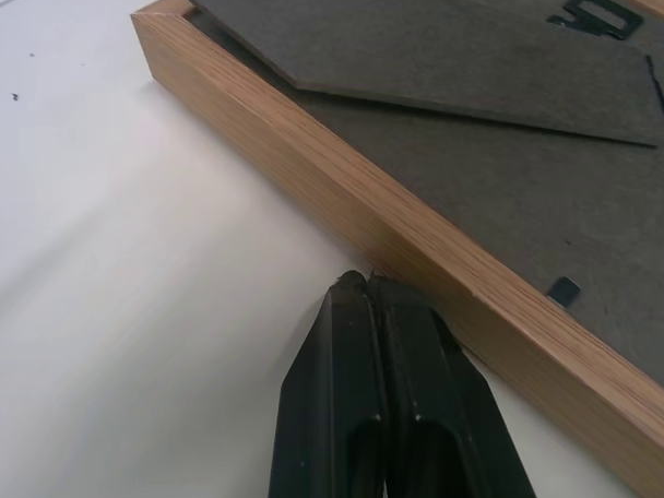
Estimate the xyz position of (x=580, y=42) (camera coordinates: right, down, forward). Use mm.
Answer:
(74, -62, 127)

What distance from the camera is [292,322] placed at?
9.8 centimetres

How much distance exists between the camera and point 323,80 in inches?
3.80

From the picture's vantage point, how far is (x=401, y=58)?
104 mm

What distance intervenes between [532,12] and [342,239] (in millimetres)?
100

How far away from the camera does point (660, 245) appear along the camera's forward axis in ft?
0.32

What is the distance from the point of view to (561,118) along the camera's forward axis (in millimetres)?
109

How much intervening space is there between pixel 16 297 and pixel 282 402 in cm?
7.2

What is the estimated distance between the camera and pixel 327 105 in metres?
0.10

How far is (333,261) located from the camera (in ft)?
0.35

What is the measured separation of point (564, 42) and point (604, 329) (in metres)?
0.09

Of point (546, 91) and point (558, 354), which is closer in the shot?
point (558, 354)

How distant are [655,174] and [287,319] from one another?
0.324ft

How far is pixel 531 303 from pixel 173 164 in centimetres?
9.3

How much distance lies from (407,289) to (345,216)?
22 millimetres

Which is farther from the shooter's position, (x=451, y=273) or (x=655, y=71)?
(x=655, y=71)

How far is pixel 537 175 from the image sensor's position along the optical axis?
0.10 m

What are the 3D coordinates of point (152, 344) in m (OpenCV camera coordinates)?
(-0.039, 0.021, 0.094)

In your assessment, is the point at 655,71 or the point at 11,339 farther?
the point at 655,71

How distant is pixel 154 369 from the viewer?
91mm

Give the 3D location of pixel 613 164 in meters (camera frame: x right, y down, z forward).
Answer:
(0.072, -0.022, 0.108)
